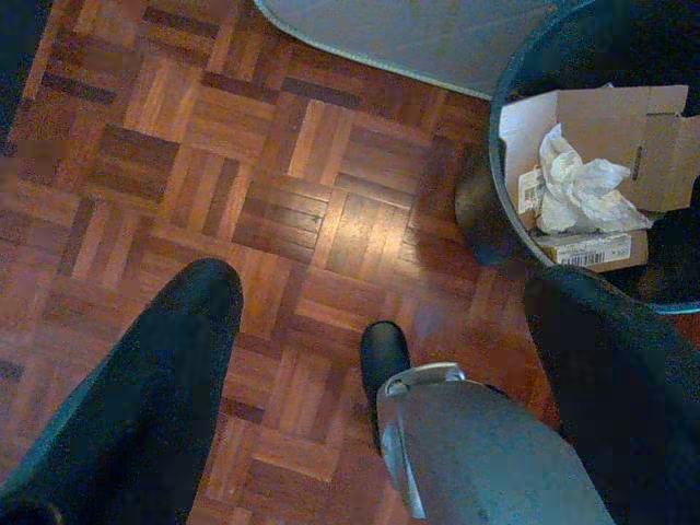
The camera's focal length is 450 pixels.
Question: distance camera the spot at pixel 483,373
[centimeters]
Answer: The spot at pixel 483,373 sits about 63.9 centimeters away.

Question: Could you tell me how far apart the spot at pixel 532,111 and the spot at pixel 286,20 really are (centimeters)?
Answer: Roughly 35.9 centimeters in a straight line.

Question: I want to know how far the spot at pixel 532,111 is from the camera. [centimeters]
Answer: Estimated at 49.0 centimeters.

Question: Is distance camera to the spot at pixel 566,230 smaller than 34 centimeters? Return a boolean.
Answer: false

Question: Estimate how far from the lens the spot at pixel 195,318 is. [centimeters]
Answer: That's 7.6 centimeters.

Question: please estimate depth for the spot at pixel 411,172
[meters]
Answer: It's 0.658 meters away.

